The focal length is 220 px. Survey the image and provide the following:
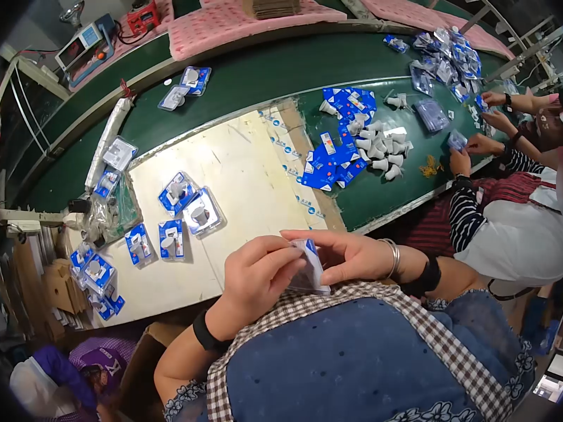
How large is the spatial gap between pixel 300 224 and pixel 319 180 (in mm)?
115

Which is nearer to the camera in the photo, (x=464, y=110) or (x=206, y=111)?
(x=206, y=111)

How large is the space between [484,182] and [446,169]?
0.15m

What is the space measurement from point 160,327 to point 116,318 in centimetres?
17.5

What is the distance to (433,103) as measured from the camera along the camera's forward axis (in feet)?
1.74

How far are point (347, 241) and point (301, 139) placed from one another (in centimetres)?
34.6

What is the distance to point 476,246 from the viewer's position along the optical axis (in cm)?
32.6

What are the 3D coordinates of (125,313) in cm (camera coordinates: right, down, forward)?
(-46.3, 30.1, 45.8)

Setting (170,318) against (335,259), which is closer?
(335,259)

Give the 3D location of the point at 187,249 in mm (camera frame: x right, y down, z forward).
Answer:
(-229, 94, 483)

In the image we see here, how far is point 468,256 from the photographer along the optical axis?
0.34 meters

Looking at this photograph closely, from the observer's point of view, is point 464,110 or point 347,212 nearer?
point 347,212

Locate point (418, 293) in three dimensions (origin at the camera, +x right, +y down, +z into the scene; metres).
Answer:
(0.209, 0.126, 0.264)

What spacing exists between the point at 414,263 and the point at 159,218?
0.54 m

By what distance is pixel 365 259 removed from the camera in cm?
23.2

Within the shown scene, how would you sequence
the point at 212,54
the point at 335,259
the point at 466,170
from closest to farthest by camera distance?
the point at 335,259 < the point at 466,170 < the point at 212,54

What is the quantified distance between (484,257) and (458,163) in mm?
303

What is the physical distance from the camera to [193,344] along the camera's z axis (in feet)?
0.79

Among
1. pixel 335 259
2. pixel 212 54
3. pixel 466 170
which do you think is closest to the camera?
pixel 335 259

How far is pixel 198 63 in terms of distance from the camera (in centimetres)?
49.6

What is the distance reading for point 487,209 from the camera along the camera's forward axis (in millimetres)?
343

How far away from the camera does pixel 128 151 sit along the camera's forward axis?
484 mm

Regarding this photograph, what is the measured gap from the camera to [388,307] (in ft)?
0.55
